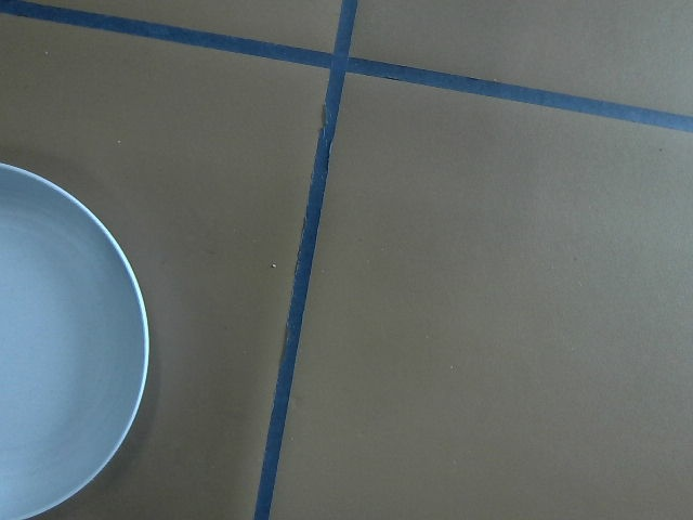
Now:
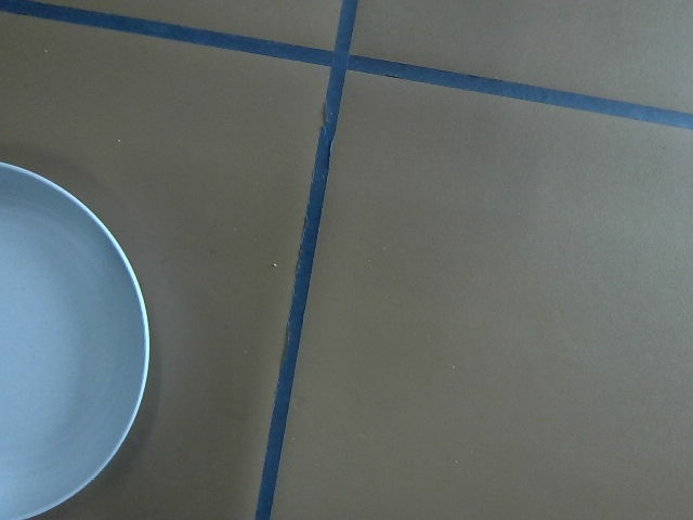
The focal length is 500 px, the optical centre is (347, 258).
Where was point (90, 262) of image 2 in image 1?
[90, 263]
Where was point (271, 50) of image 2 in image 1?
[270, 52]
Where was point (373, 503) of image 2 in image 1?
[371, 503]
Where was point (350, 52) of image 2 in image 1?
[349, 54]
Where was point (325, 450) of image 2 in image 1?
[324, 450]
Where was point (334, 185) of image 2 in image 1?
[333, 187]
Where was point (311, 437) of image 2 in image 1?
[310, 437]
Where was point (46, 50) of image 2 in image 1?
[46, 51]
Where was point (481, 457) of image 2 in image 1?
[479, 457]
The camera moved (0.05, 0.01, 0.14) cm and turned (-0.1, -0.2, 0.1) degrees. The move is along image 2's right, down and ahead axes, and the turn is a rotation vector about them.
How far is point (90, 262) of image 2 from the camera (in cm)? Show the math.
In image 1: (90, 263)
Lens distortion: small
Corrected for the turn = (90, 263) rotated by (0.1, 0.2, -0.1) degrees = (92, 263)
Parallax in x = 92 - 90 = 2 px, too small to triangulate
Estimated depth ~ 32.1 cm
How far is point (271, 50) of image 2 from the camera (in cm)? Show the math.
In image 1: (270, 52)
Lens distortion: small
Corrected for the turn = (270, 52) rotated by (0.1, 0.2, -0.1) degrees = (271, 51)
Parallax in y = 51 - 50 = 1 px, too small to triangulate
Estimated depth ~ 32.9 cm
